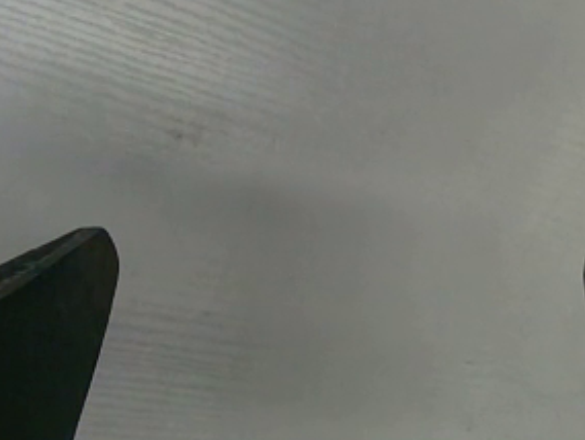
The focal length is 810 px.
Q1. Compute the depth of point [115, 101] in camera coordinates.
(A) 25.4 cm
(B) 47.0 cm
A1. (A) 25.4 cm

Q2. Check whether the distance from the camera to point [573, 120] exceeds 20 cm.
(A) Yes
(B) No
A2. (A) Yes

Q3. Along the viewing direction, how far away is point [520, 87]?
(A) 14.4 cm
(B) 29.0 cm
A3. (B) 29.0 cm

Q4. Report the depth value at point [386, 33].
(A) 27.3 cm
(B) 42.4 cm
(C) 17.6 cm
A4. (A) 27.3 cm

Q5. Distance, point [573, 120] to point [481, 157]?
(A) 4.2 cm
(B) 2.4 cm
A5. (A) 4.2 cm

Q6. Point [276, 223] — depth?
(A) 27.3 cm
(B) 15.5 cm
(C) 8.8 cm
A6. (A) 27.3 cm

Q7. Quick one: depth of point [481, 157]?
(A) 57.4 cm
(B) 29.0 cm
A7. (B) 29.0 cm

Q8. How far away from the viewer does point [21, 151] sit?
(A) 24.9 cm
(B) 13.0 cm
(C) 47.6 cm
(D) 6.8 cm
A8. (A) 24.9 cm

